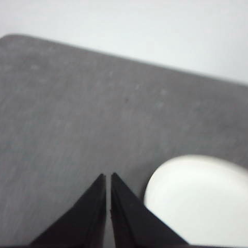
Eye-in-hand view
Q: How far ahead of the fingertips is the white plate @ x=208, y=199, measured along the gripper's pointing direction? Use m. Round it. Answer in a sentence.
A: To be level with the white plate @ x=208, y=199, the gripper must still advance 0.15 metres.
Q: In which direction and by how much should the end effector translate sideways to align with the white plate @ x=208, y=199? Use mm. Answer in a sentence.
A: The left/right gap between the gripper fingers and the white plate @ x=208, y=199 measures 129 millimetres right.
